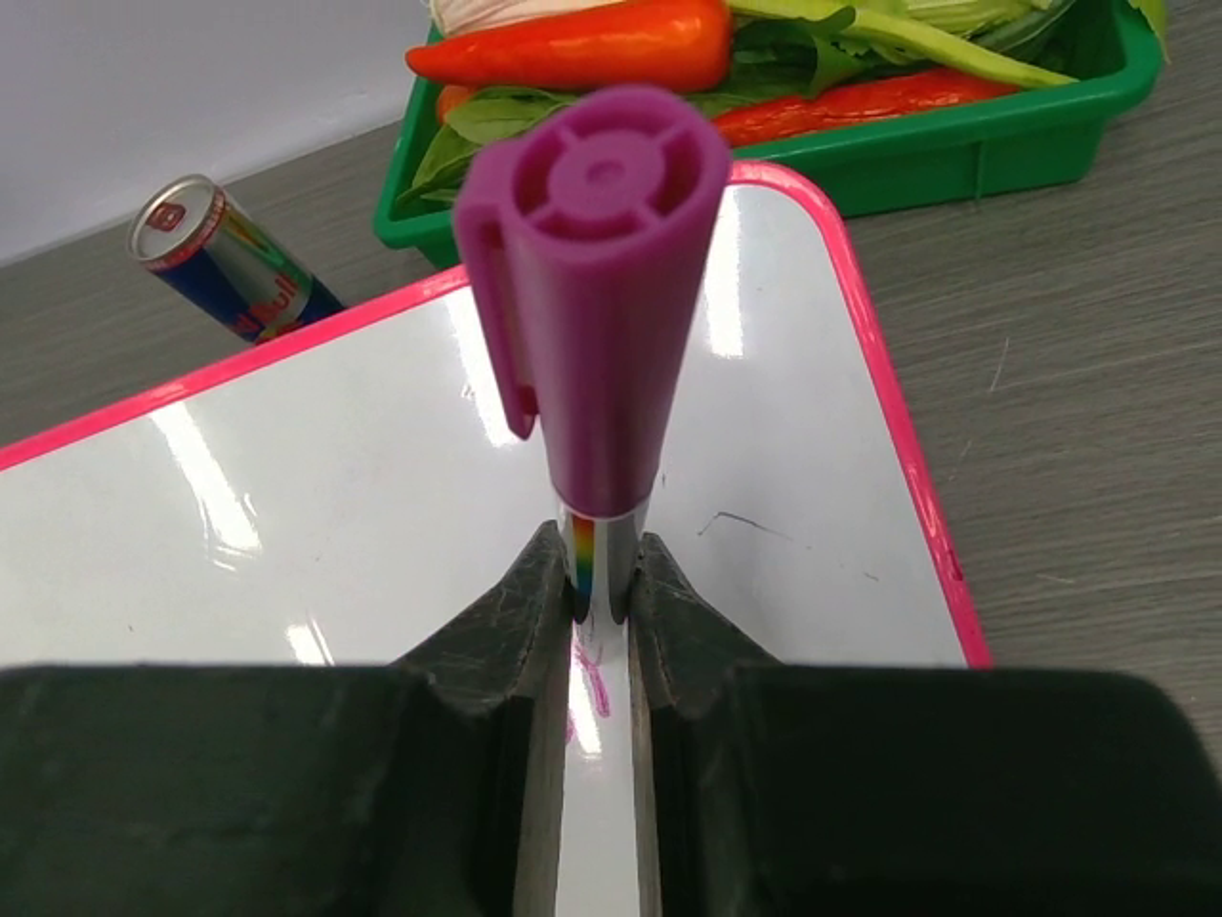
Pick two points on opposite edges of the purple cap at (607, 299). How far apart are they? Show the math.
True size: about 1.5 cm
Endpoints: (466, 265), (689, 319)
Apparent size = sqrt((689 - 466)^2 + (319 - 265)^2) = 229 px
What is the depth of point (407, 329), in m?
0.190
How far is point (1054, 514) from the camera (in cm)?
28.6
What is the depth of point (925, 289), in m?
0.347
